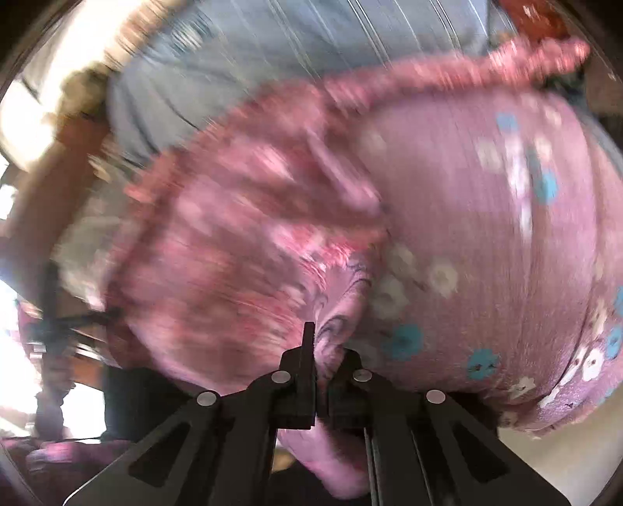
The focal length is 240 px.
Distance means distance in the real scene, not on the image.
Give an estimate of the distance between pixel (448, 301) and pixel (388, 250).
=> 4.7 cm
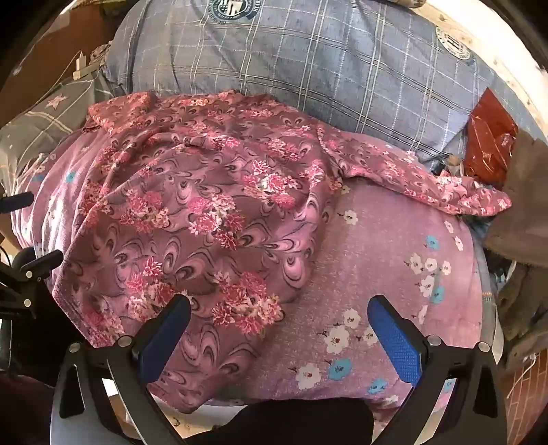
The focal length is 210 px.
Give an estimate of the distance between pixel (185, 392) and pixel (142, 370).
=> 9.6 cm
